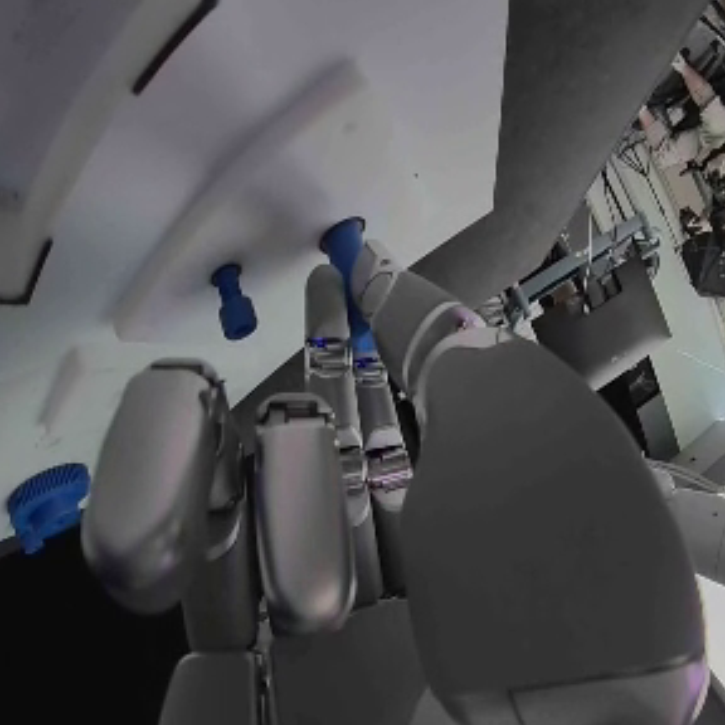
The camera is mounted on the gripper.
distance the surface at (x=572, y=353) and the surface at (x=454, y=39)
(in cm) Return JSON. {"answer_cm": 135.5}
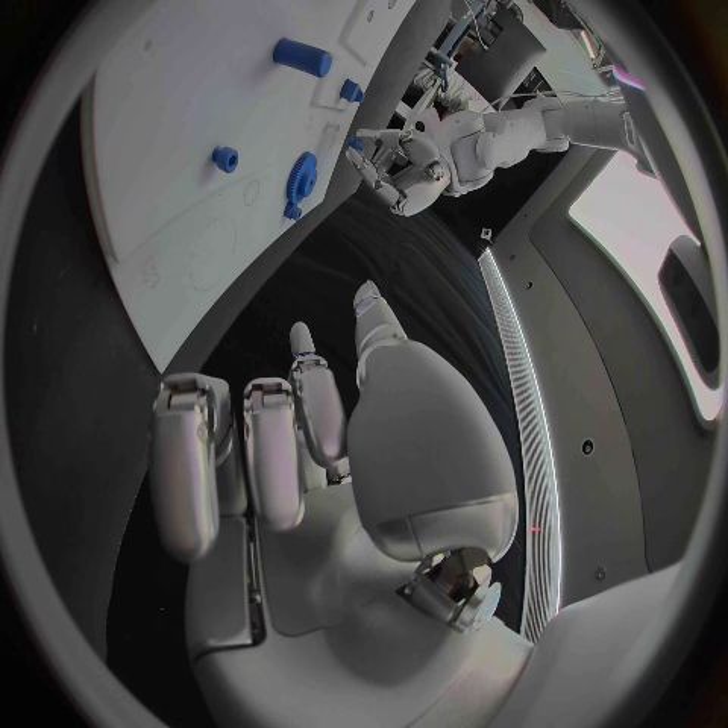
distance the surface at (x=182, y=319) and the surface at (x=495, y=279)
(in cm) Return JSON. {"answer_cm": 295.9}
